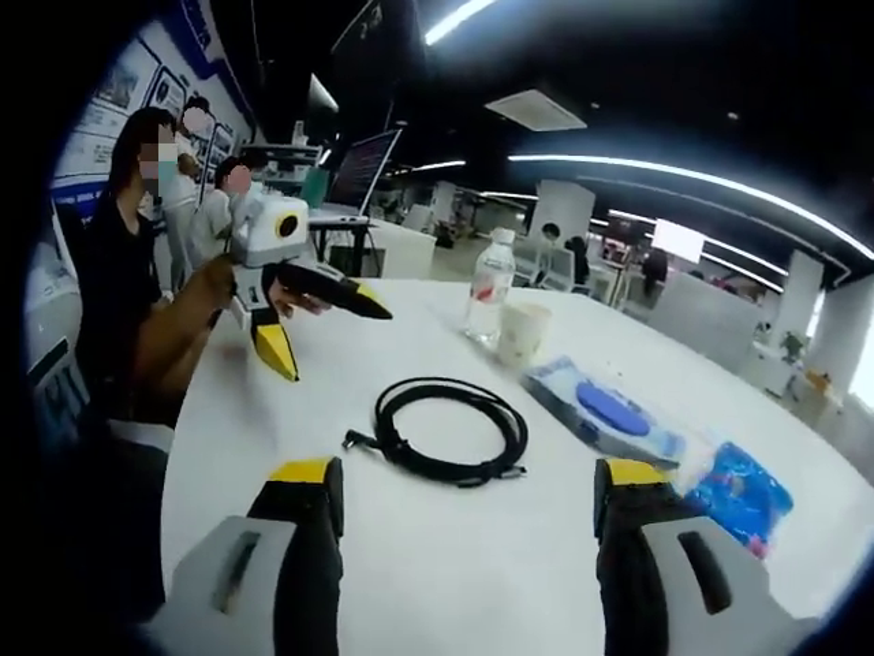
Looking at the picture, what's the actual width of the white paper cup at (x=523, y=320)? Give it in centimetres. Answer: It measures about 6 centimetres.
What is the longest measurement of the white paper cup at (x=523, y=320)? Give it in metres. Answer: Best guess, 0.09 metres.
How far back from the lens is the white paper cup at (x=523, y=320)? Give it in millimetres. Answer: About 359 millimetres.
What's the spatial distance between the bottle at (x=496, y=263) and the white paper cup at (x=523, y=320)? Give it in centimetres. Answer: I'd say 11 centimetres.
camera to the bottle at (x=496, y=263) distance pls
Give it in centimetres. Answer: That's 42 centimetres.
